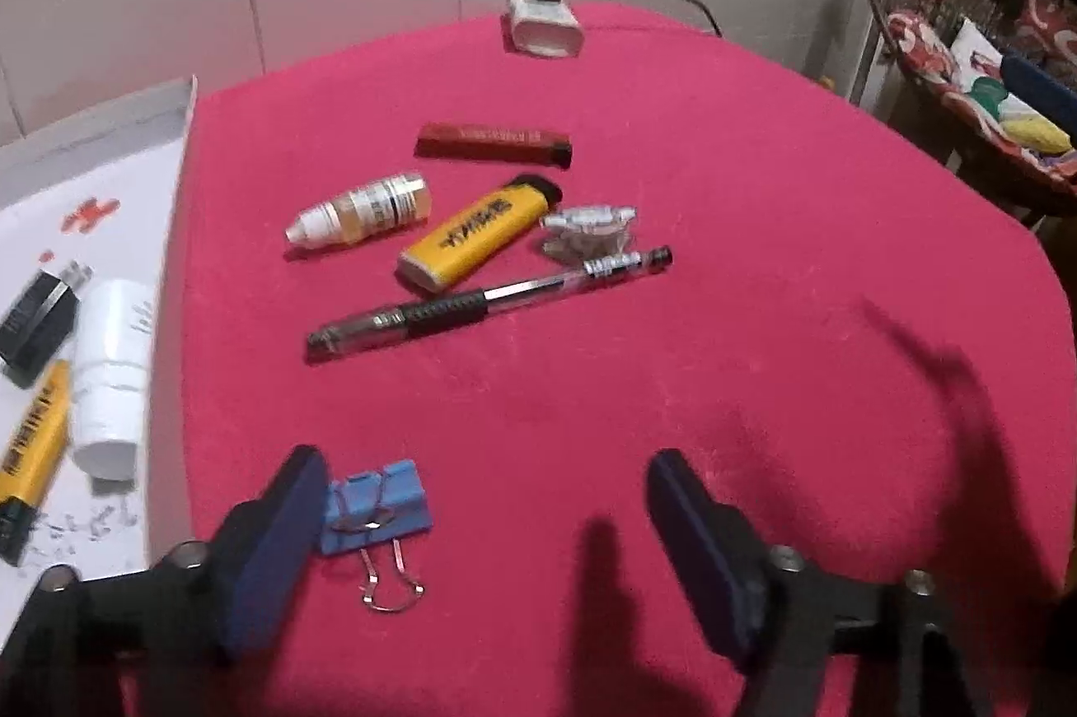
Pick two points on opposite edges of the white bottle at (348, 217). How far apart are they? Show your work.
True span ≈ 6.1 cm
Edges: (288, 239), (429, 190)
Apparent span = sqrt((429 - 288)^2 + (239 - 190)^2) = 149 px
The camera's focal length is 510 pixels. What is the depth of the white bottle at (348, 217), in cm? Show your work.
Distance = focal length * true span / apparent span = 510 * 6.1 / 149 = 20.9 cm
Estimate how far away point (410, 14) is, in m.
0.38
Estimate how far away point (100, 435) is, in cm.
10.9
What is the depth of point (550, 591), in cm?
12.2
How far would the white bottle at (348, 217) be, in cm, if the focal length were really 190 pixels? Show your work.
Distance = focal length * true span / apparent span = 190 * 6.1 / 149 = 7.8 cm
